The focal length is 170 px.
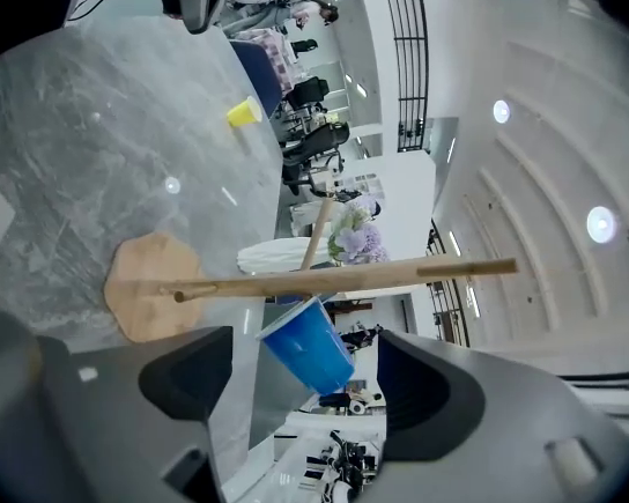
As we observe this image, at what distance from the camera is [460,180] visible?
5.033m

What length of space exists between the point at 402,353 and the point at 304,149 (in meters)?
1.922

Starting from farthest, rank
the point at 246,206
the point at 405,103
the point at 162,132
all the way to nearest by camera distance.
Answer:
the point at 405,103 → the point at 246,206 → the point at 162,132

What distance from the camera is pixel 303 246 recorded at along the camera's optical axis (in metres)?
0.357

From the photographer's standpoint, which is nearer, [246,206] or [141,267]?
[141,267]

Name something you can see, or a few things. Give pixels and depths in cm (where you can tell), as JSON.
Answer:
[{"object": "peg", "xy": [349, 280], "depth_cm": 13.8}, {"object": "blue cup", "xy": [305, 344]}]

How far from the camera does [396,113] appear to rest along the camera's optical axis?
11.687 ft

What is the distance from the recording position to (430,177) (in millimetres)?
3831

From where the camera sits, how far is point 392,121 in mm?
3762

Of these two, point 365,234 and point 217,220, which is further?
point 217,220

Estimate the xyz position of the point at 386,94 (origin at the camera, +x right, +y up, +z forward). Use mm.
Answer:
(1786, 3729, 3165)

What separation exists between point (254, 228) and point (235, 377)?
380 millimetres

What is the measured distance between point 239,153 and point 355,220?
384mm

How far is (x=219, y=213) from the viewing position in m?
0.340

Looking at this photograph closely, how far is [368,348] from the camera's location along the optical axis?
4.507 metres

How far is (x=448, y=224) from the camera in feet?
22.330

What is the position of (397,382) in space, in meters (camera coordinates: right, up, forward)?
(0.038, -0.059, 0.065)

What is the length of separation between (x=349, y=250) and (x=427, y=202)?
4280mm
